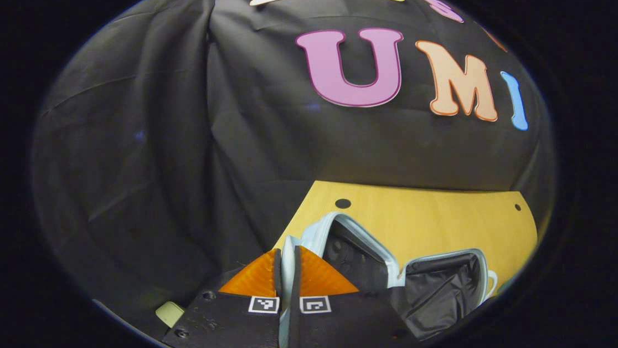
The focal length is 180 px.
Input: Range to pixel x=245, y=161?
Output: 71.4 cm
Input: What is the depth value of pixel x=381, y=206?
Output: 55.0 cm
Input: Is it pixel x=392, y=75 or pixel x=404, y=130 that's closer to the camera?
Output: pixel x=392, y=75
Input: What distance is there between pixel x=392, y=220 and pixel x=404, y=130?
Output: 32.3 cm
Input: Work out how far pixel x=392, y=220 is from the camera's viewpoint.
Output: 48.2 cm
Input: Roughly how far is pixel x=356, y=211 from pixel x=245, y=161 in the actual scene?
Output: 49.4 cm
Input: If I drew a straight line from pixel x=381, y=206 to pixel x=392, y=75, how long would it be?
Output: 47.1 cm
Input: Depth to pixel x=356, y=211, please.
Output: 54.6 cm
